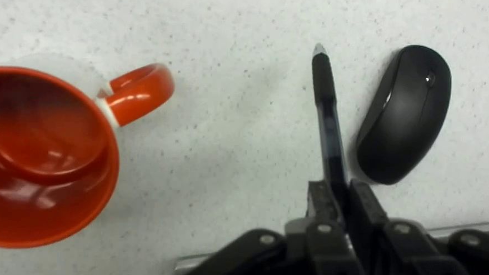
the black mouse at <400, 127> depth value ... 32 cm.
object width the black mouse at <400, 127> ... 6 cm.
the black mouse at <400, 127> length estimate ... 11 cm.
